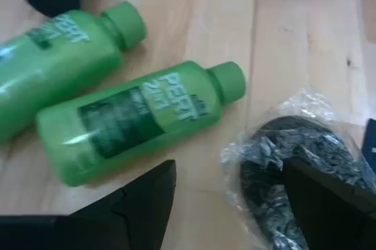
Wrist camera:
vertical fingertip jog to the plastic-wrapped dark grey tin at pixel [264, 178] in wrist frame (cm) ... 1.4 down
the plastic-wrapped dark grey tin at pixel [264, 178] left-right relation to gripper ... right
